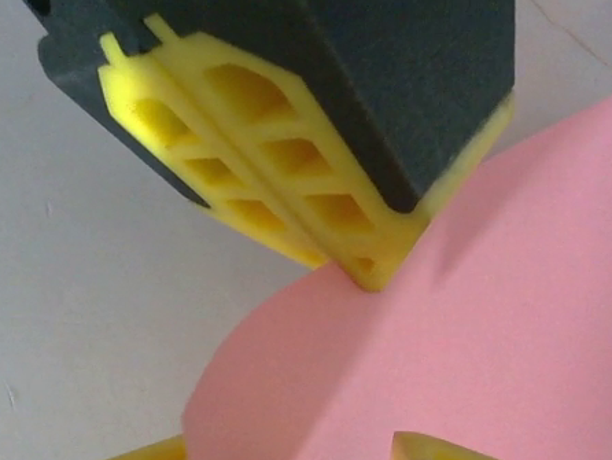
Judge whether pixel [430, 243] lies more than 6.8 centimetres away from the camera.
Yes
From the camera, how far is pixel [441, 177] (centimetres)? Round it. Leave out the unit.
7
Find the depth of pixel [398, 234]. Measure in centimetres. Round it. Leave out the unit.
8
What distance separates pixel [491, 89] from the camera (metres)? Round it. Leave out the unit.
0.08
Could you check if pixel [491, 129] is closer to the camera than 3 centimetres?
No
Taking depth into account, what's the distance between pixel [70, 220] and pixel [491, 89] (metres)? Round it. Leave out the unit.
0.11
